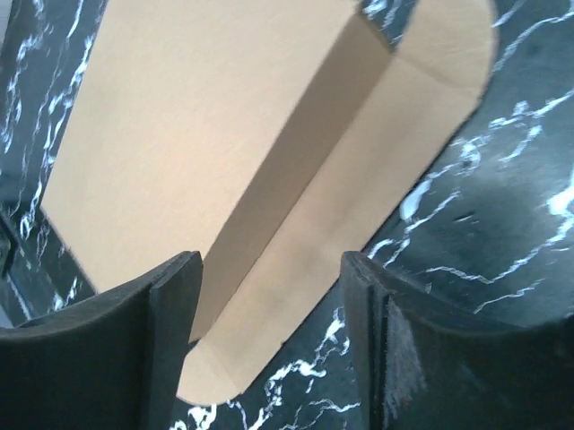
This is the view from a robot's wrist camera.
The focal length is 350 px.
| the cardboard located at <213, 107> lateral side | Left. |
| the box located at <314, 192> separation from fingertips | 101 millimeters. |
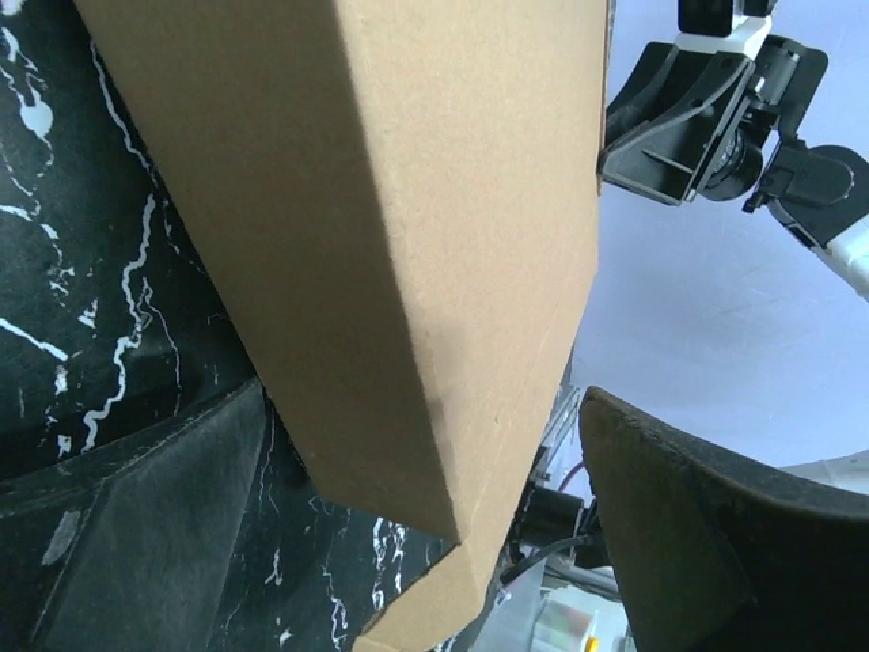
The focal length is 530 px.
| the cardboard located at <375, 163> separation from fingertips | 73 millimeters. |
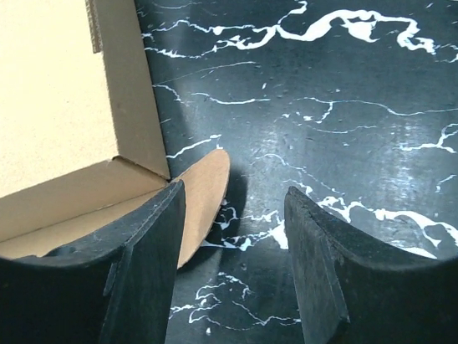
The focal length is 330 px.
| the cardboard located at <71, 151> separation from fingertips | 82 millimeters. |
